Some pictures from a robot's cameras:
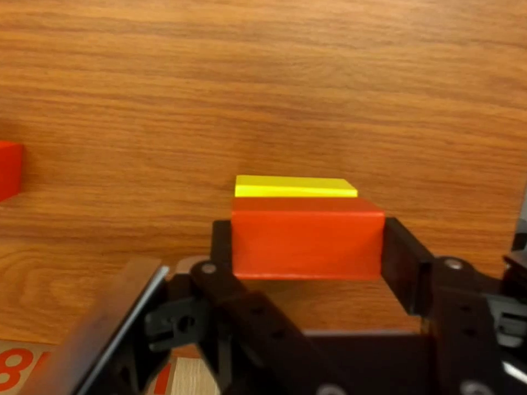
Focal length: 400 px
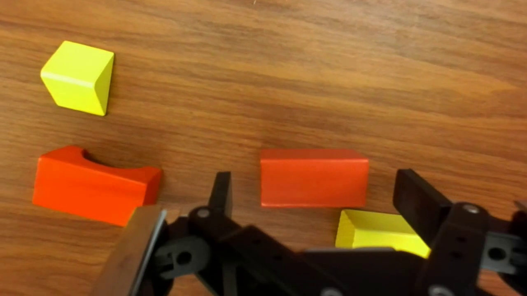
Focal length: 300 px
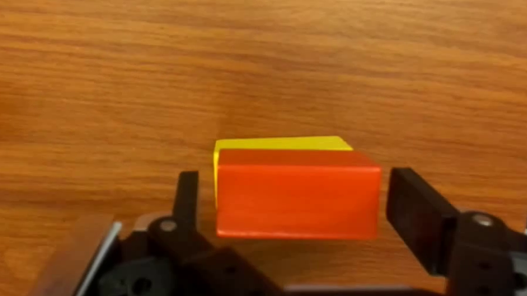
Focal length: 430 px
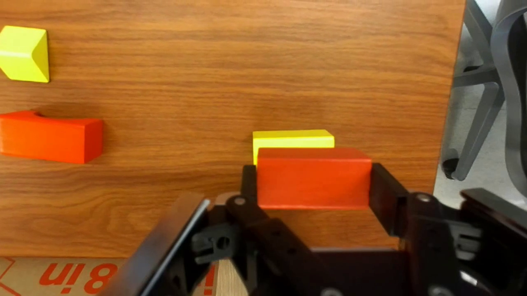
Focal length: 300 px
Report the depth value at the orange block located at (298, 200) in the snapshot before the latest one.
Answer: 14.8 centimetres
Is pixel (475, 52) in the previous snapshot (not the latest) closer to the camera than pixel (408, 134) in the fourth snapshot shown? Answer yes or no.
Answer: yes
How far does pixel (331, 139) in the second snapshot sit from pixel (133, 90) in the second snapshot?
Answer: 12.9 centimetres
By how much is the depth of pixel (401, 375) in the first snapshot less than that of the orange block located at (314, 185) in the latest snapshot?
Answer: 7.2 centimetres
